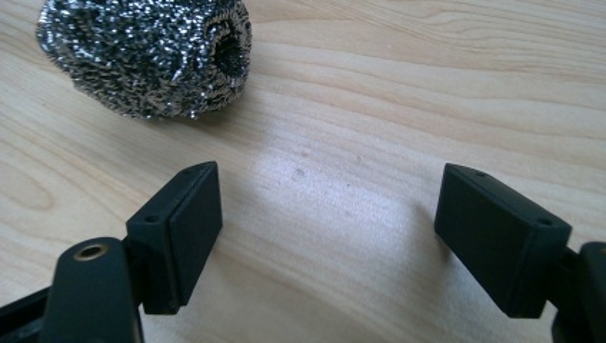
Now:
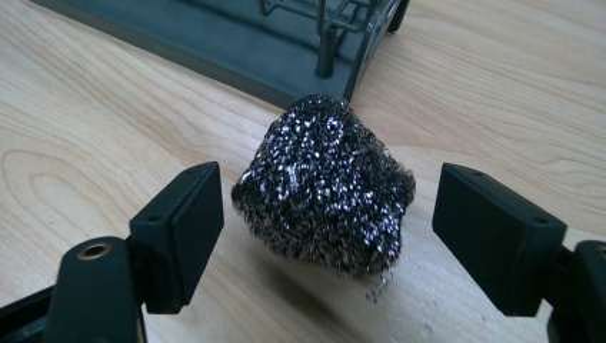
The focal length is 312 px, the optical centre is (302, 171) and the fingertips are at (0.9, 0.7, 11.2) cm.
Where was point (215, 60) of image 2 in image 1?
out of view
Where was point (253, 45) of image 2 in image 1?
out of view
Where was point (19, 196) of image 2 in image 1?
out of view
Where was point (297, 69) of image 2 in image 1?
out of view
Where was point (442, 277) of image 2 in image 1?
[324, 131]
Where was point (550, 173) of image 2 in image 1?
[432, 24]
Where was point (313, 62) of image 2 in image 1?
out of view
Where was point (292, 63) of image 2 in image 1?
out of view
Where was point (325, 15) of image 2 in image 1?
out of view
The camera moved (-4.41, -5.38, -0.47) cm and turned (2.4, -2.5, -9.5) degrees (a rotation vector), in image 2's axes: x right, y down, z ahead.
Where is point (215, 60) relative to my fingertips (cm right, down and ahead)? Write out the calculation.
Match in image 1: out of view, so can't triangulate
Estimated depth ≈ 16.5 cm
Right of the camera = (x − centre x) × depth / focal length = (215 − 302) × 16.5 / 312 = -4.6 cm
Down from the camera = (y − centre y) × depth / focal length = (60 − 171) × 16.5 / 312 = -5.9 cm
Offset = (right, down, depth) − fingertips = (-4.6, -5.9, 16.5) − (0.9, 0.7, 11.2) = (-5.5, -6.6, 5.3) cm
Is that point where the fingertips would close? no
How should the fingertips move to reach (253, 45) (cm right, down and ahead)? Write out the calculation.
Match in image 1: out of view, so can't triangulate
Estimated depth ≈ 16.4 cm
Right of the camera = (x − centre x) × depth / focal length = (253 − 302) × 16.4 / 312 = -2.6 cm
Down from the camera = (y − centre y) × depth / focal length = (45 − 171) × 16.4 / 312 = -6.6 cm
Offset = (right, down, depth) − fingertips = (-2.6, -6.6, 16.4) − (0.9, 0.7, 11.2) = (-3.5, -7.3, 5.2) cm
Is that point where the fingertips would close? no
